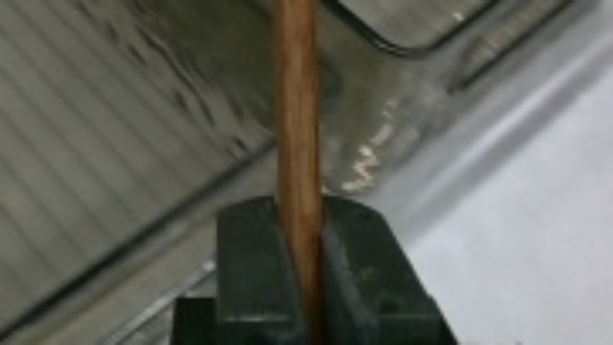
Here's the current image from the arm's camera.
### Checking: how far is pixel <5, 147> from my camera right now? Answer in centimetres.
23.9cm

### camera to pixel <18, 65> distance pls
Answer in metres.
0.256m

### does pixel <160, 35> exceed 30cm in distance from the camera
no

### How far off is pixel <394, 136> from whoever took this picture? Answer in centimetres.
22.5cm

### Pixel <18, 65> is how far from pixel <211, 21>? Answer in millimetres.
80mm

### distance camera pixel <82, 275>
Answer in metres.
0.141m

